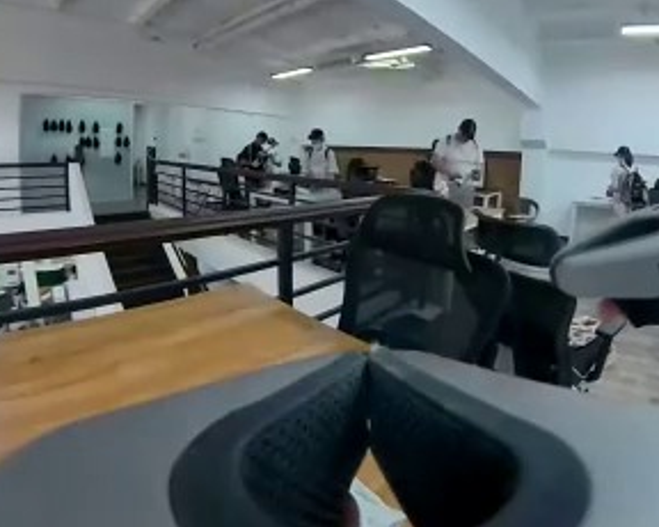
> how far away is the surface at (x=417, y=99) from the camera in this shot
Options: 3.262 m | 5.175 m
5.175 m
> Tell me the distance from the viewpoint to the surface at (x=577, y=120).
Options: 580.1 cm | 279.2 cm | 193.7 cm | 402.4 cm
402.4 cm
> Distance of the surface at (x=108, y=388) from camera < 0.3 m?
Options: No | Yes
No
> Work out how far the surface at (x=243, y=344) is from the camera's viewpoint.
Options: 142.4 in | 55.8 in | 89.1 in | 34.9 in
34.9 in
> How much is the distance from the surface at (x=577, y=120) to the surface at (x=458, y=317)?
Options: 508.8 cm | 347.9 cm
508.8 cm
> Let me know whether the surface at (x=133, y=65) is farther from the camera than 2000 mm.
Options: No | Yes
Yes
